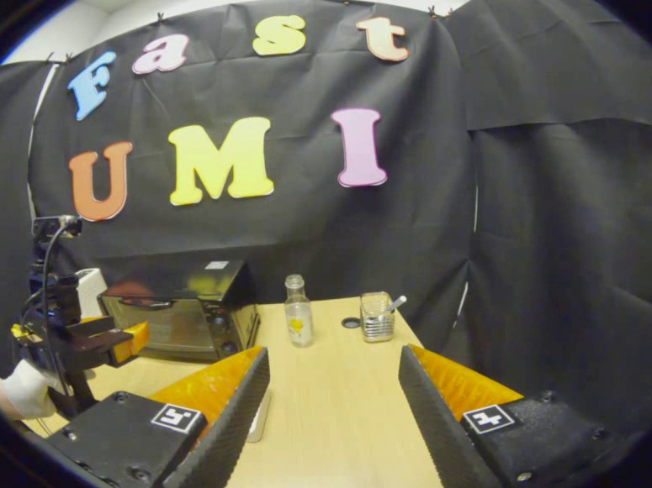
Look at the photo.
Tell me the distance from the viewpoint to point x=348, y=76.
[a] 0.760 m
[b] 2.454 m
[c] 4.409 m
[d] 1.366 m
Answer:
a
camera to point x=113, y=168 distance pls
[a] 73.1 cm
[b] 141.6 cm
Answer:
a
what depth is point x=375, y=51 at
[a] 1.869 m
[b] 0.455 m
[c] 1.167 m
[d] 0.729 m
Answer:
d
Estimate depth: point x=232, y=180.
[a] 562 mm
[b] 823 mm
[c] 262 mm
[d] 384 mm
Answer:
b
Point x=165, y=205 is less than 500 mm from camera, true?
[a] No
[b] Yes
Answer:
a
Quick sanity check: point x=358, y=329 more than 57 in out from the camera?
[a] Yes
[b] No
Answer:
b
